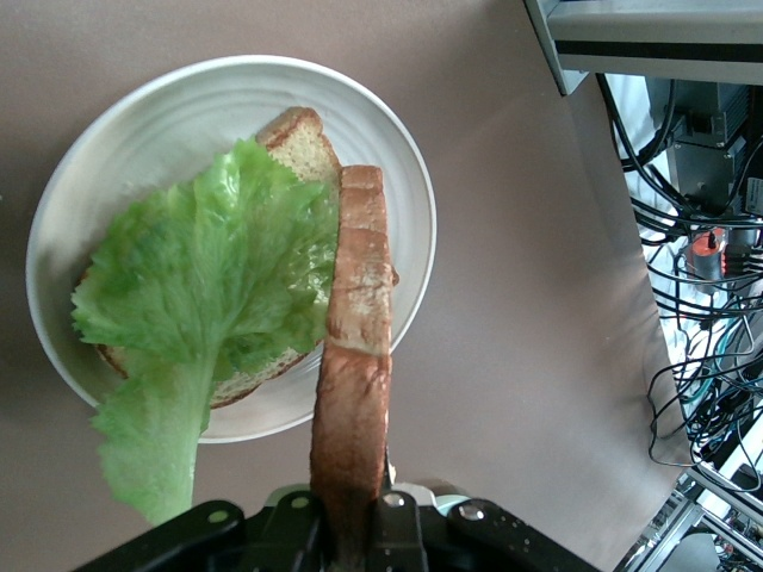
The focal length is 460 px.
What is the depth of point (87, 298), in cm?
17.3
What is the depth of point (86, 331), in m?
0.171
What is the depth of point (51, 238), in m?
0.179
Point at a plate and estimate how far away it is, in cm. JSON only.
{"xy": [160, 136], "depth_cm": 18.6}
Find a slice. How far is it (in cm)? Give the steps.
Position in the image: (355, 366)
Endpoints: (321, 365), (389, 370)
Apparent span = sqrt((389 - 321)^2 + (370 - 365)^2) = 68 px
True span ≈ 1.7 cm
Depth = focal length * true span / apparent span = 460 * 1.7 / 68 = 11.5 cm
